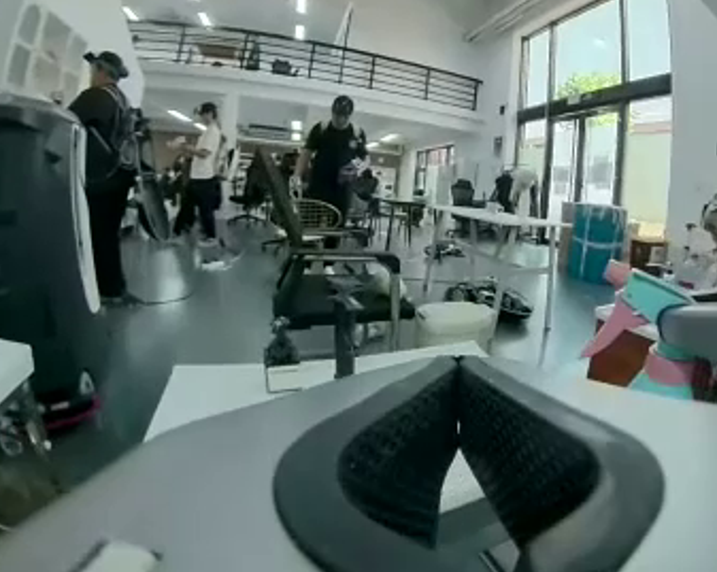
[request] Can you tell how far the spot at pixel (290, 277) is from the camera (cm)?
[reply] About 109.8 centimeters
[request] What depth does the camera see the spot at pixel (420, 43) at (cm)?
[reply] About 537.3 centimeters
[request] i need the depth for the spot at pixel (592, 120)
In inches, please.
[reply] About 141.6 inches
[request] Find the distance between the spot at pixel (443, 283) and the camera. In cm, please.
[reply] About 296.4 centimeters
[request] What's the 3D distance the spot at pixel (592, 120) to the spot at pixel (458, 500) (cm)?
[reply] About 543.1 centimeters
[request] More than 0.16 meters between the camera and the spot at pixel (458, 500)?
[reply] Yes
